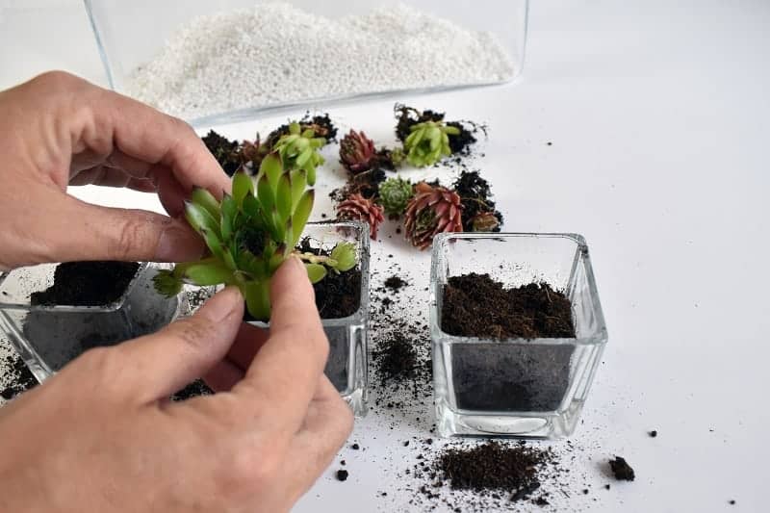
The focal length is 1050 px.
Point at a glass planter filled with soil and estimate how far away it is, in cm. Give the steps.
Position in the image: (513, 332)
Edges: (509, 436), (515, 234)
Size in the image = √((515 - 509)² + (436 - 234)²) = 202 px
Physical size ≈ 8.0 cm
Distance from the camera = focal length · physical size / size in the image = 1050 · 8.0 / 202 = 41.6 cm
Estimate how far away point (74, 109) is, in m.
0.389
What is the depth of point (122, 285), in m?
0.432
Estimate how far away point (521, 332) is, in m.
0.402
